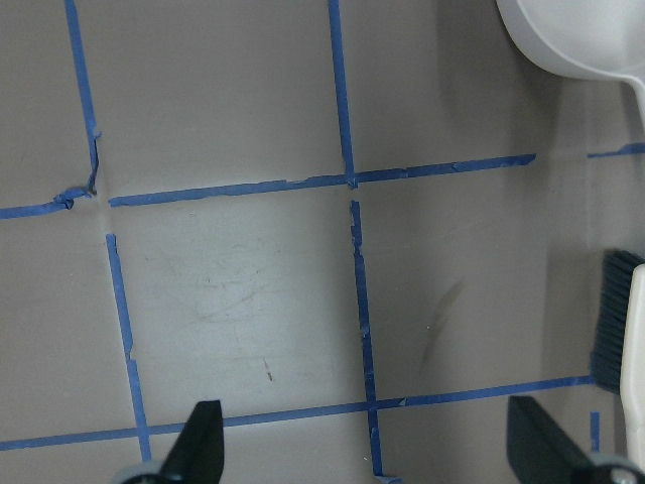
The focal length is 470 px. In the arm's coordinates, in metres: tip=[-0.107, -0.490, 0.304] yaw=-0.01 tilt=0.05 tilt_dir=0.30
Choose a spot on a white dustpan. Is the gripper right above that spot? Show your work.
White dustpan: at (583, 39)
Spot straight below the gripper: (326, 270)
Gap right in the picture: about 0.249 m
Gap up in the picture: about 0.218 m
Picture right, in the arm's axes = (cos(yaw), sin(yaw)) = (cos(-0.01), sin(-0.01)) = (1.000, -0.010)
Picture up, in the arm's axes = (-sin(yaw), cos(yaw)) = (0.010, 1.000)
Move = gap right * picture right + gap up * picture up = 0.249 * (1.000, -0.010) + 0.218 * (0.010, 1.000) = (0.251, 0.216) m
New position = tip + move = (-0.107, -0.490) + (0.251, 0.216) = (0.144, -0.274) m
Distance to move = sqrt(0.251^2 + 0.216^2) = 0.331 m
Lined up (within 0.02 m)? 0.331 >= 0.02, so no
